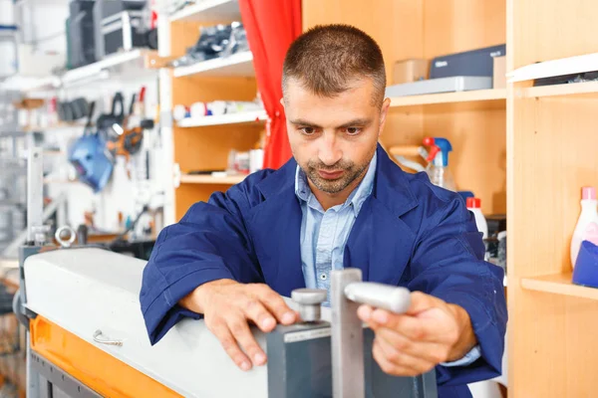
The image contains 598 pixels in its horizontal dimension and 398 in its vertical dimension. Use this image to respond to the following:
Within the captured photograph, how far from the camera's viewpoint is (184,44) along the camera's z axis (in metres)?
3.27

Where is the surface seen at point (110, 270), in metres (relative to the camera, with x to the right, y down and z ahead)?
(-0.33, 0.12, 1.28)

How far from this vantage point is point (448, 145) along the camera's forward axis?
236 cm

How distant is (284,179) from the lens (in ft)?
4.58

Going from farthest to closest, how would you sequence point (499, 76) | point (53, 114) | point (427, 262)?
point (53, 114) → point (499, 76) → point (427, 262)

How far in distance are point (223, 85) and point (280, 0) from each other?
941 mm

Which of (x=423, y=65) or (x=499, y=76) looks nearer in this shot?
(x=499, y=76)

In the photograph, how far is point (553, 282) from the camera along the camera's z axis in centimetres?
178

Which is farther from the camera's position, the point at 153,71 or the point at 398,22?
the point at 153,71

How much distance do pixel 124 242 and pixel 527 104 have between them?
174 cm

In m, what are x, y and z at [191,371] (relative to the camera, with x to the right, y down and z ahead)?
(-0.14, 0.22, 0.92)

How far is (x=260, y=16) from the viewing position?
2449 millimetres

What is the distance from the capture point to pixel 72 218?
5.66 metres

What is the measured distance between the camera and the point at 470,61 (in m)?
2.15

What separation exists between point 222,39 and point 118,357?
6.44 feet

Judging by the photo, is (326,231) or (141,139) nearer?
(326,231)

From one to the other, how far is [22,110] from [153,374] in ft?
17.7

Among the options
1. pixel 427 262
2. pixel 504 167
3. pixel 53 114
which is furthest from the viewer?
pixel 53 114

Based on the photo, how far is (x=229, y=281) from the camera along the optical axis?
39.4 inches

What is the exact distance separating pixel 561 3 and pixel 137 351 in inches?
55.2

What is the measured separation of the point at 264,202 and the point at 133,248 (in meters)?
1.63

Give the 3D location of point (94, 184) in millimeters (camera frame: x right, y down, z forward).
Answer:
(-1333, -94, 4750)

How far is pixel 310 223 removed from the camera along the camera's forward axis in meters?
1.37
